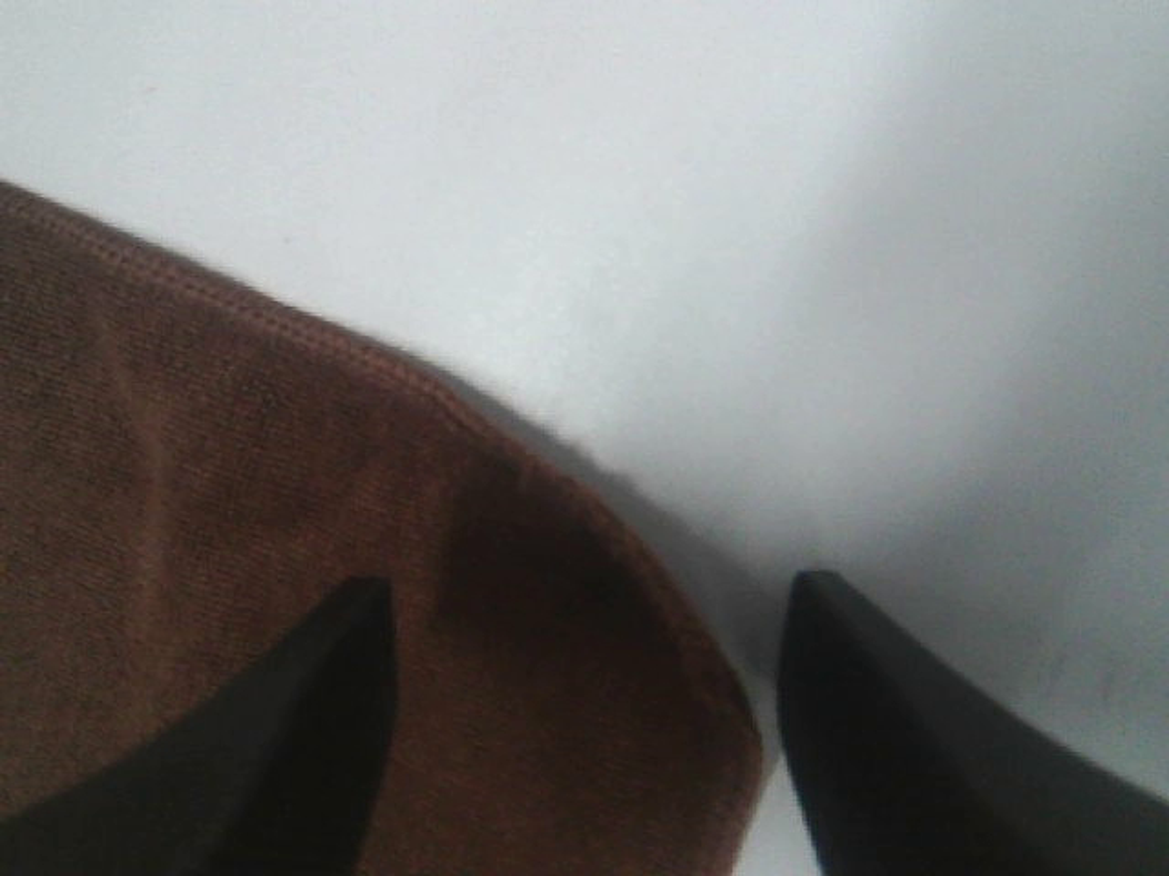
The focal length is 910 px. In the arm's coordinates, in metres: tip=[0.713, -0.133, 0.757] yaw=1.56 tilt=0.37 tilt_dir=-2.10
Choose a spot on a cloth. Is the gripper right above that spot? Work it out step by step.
Cloth: at (274, 511)
Going straight down, the gripper lands at: (620, 596)
Gap right in the image ≈ -0.058 m
Gap up in the image ≈ 0.008 m
Image right, in the arm's axes = (cos(yaw), sin(yaw)) = (cos(1.56), sin(1.56)) = (0.011, 1.000)
Image up, in the arm's axes = (-sin(yaw), cos(yaw)) = (-1.000, 0.011)
Move = gap right * image right + gap up * image up = -0.058 * (0.011, 1.000) + 0.008 * (-1.000, 0.011) = (-0.009, -0.058) m
Goal = tip + move = (0.713, -0.133) + (-0.009, -0.058) = (0.704, -0.191) m
Distance to move = sqrt((-0.009)^2 + (-0.058)^2) = 0.059 m
Lined up (within 0.02 m)? 0.059 >= 0.02, so no
